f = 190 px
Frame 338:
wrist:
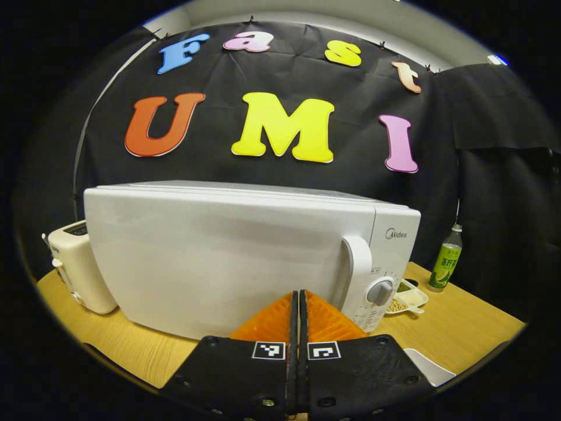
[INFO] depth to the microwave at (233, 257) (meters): 0.149
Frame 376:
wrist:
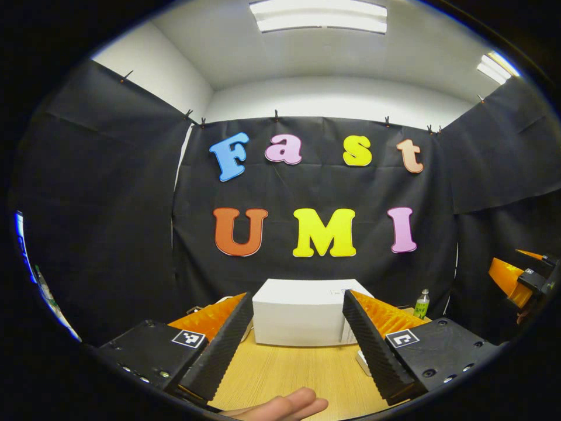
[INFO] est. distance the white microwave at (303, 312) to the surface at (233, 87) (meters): 2.695
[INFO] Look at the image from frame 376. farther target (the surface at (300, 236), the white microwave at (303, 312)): surface at (300, 236)
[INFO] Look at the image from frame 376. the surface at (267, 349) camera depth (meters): 0.491
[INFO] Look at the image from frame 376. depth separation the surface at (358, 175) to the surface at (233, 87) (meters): 0.881
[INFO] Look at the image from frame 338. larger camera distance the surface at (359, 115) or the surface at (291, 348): surface at (359, 115)
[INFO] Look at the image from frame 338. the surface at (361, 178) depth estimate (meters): 0.602
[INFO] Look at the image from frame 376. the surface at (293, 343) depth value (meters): 0.489
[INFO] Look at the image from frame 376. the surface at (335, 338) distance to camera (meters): 0.477
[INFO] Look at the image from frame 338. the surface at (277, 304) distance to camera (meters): 0.119
